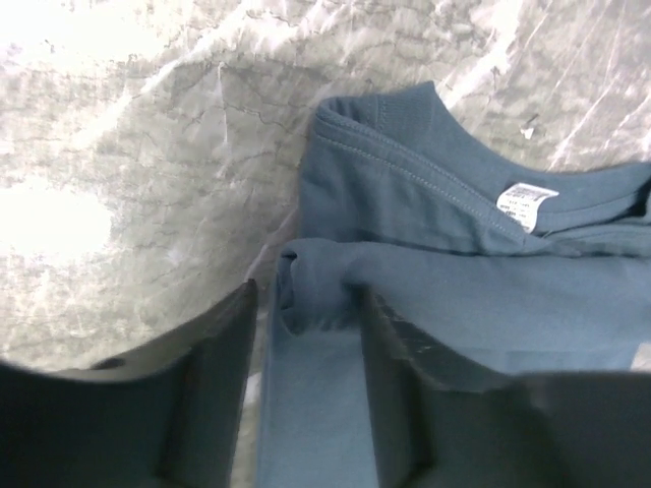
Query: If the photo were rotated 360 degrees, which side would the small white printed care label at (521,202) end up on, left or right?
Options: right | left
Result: right
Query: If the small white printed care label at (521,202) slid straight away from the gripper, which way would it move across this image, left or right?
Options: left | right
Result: right
